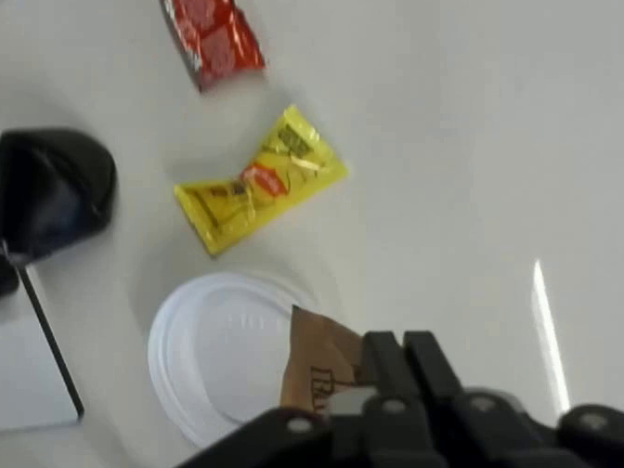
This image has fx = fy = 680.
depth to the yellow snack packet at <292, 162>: 290 mm
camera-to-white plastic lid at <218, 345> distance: 332 mm
